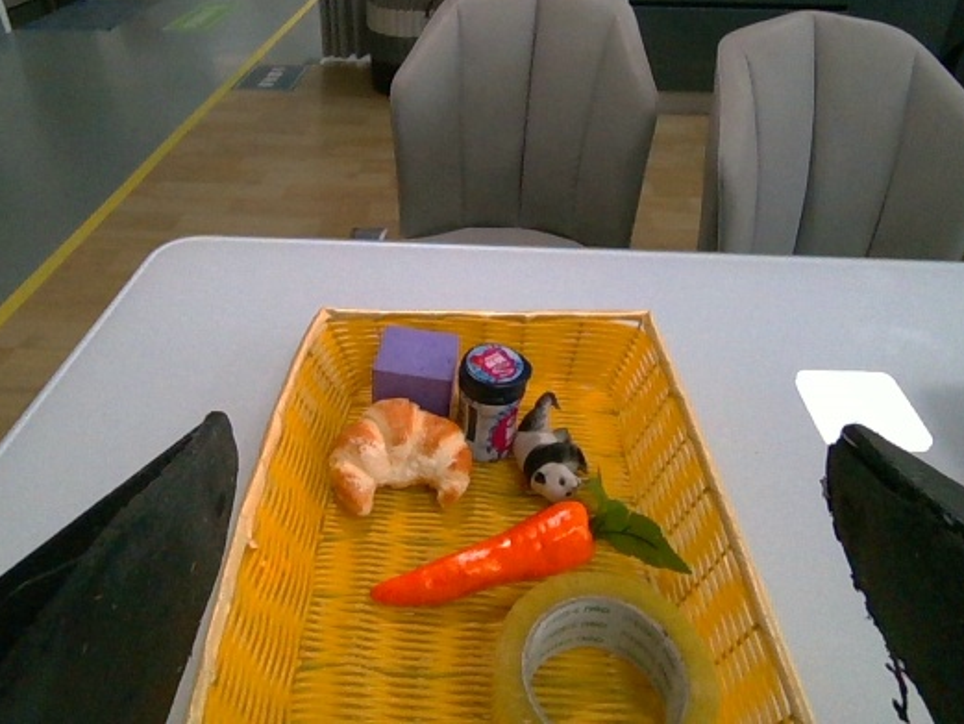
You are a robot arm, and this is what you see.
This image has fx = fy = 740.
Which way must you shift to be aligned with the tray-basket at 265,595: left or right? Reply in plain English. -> The tray-basket at 265,595 is positioned to the gripper's left.
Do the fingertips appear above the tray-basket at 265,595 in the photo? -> Yes.
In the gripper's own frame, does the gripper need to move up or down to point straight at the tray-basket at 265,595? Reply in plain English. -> To aim directly at the tray-basket at 265,595, the end effector must shift, in its own frame, down.
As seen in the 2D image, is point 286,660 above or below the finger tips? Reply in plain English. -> In the 2D image, point 286,660 is below the finger tips.
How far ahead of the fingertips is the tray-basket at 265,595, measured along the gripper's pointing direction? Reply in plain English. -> Depth-wise, along the approach, the tray-basket at 265,595 lies in front of the fingers by 18.7 centimeters.
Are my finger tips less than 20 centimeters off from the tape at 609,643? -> no
